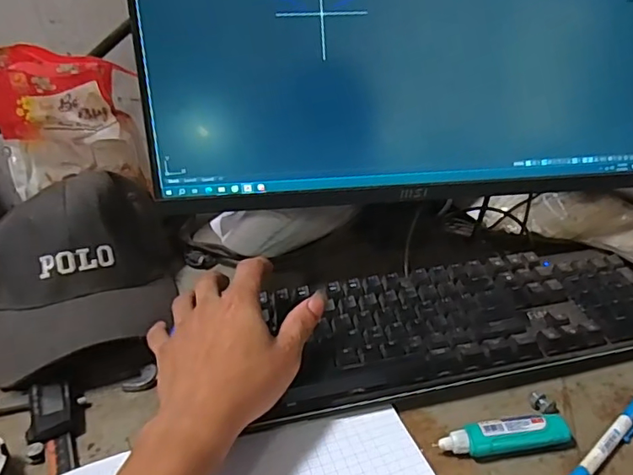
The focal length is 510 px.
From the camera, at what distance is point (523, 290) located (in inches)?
18.08

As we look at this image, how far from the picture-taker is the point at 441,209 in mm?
616

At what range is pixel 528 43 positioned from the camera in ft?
1.532

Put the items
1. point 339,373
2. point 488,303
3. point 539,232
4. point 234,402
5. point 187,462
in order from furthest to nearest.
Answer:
point 539,232 > point 488,303 > point 339,373 > point 234,402 > point 187,462

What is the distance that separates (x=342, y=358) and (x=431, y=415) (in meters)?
0.080

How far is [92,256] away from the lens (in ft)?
1.637

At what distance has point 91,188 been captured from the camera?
0.529m

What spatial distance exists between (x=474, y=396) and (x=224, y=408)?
20.1 cm

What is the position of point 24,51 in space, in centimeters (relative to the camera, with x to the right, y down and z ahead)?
(-32.6, -21.0, 59.9)

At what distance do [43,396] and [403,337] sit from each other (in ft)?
0.937

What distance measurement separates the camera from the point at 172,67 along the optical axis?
46.6 cm

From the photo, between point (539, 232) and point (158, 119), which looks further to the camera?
point (539, 232)

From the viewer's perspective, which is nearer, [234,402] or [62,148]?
[234,402]

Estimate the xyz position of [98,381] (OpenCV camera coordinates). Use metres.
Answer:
(-0.189, 0.125, 0.478)

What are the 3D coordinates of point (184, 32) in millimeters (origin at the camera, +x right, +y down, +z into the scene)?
(-116, -183, 457)

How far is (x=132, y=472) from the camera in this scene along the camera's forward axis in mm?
292

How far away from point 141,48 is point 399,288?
31.6 cm

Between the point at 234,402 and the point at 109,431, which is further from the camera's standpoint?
the point at 109,431

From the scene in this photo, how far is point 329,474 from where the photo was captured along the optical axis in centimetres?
34.5

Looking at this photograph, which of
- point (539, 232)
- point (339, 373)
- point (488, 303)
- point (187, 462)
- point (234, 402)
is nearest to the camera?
point (187, 462)

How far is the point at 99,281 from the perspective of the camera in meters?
0.497

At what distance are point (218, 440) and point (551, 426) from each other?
224 millimetres

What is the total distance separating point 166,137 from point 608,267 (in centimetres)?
44.2
